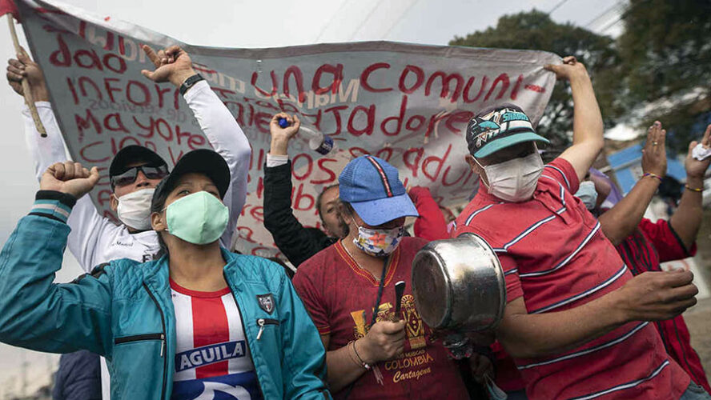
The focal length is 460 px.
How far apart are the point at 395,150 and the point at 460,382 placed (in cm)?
199

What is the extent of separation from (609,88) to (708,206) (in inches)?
162

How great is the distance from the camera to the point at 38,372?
13.0 meters

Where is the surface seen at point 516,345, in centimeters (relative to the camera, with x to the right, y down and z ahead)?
(61, 55, 174)

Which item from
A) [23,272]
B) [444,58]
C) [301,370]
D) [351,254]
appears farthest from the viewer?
[444,58]

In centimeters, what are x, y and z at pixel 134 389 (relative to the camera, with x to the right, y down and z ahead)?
(-75, 64, 155)

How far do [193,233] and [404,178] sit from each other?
7.21 ft

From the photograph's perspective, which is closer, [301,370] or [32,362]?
[301,370]

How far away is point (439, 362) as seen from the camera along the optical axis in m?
2.09

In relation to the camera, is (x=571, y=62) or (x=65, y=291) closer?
(x=65, y=291)

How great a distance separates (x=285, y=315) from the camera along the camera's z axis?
1.89 m

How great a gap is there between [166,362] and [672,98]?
12106 millimetres

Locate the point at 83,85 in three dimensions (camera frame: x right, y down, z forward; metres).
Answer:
(-1.76, -0.74, 2.97)

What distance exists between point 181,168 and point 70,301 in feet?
2.42

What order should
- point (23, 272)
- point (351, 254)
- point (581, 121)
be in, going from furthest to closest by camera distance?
point (581, 121)
point (351, 254)
point (23, 272)

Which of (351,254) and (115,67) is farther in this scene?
(115,67)

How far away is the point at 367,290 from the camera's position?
210 centimetres

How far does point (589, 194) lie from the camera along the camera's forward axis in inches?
121

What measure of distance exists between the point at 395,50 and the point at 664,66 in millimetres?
9885

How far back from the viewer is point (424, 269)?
168 cm

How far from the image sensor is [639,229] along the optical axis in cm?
307

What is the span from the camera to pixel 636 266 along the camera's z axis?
283cm

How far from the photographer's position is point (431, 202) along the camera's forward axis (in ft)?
10.2
